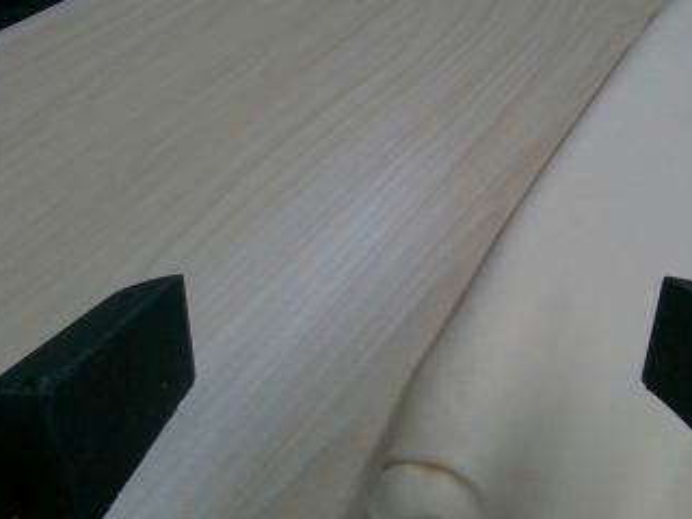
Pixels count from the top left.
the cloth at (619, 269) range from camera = 18.3 cm
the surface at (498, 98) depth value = 25.1 cm
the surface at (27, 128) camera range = 26.5 cm
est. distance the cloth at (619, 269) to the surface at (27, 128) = 30.5 cm
